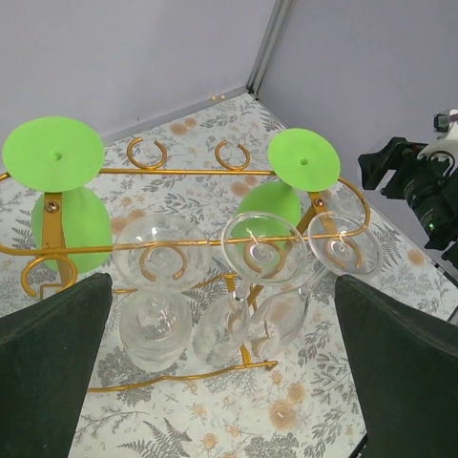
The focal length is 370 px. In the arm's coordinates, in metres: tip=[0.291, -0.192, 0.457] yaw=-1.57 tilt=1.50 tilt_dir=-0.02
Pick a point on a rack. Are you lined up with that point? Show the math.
Rack: pixel (52, 250)
Spot straight below the gripper: (137, 433)
Gap right in the picture: about -0.092 m
Gap up in the picture: about 0.068 m
Picture right, in the arm's axes = (cos(yaw), sin(yaw)) = (cos(-1.57), sin(-1.57)) = (0.001, -1.000)
Picture up, in the arm's axes = (-sin(yaw), cos(yaw)) = (1.000, 0.001)
Move = gap right * picture right + gap up * picture up = -0.092 * (0.001, -1.000) + 0.068 * (1.000, 0.001) = (0.068, 0.092) m
Target = tip + move = (0.291, -0.192) + (0.068, 0.092) = (0.359, -0.100) m
Length of the move = sqrt(0.068^2 + 0.092^2) = 0.114 m
Lined up (within 0.02 m)? 0.114 >= 0.02, so no
